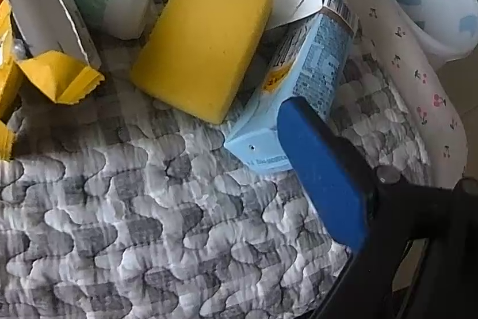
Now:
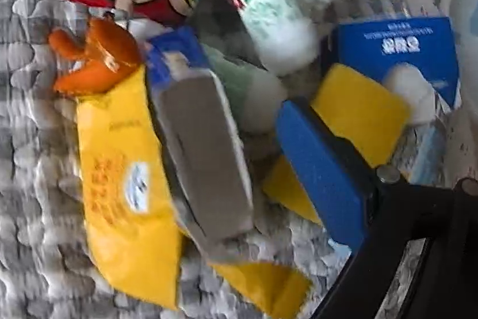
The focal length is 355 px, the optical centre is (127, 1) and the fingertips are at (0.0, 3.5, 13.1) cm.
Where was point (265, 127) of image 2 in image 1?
[133, 32]
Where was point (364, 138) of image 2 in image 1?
[219, 17]
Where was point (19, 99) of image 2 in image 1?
out of view
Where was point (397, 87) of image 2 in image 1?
out of view
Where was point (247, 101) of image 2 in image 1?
[109, 5]
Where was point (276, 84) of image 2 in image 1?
out of view
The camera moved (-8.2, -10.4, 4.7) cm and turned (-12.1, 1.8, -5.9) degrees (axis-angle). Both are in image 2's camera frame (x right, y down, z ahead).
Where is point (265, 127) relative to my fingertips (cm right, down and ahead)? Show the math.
In image 1: (133, 32)
Lens distortion: too large to triangulate
Depth ≈ 18.2 cm
Right of the camera ≈ 7.8 cm
Down from the camera ≈ 7.1 cm
From the fingertips = (right, down, depth) - fingertips = (7.8, 7.1, 18.2) - (0.0, 3.5, 13.1) = (7.8, 3.6, 5.1) cm
Would the fingertips close on that exact spot? no
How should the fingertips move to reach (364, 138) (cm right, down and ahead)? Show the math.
In image 1: (219, 17)
Lens distortion: too large to triangulate
Depth ≈ 15.3 cm
Right of the camera ≈ 13.1 cm
Down from the camera ≈ 7.6 cm
From the fingertips = (right, down, depth) - fingertips = (13.1, 7.6, 15.3) - (0.0, 3.5, 13.1) = (13.1, 4.1, 2.2) cm
Would the fingertips close on that exact spot? no
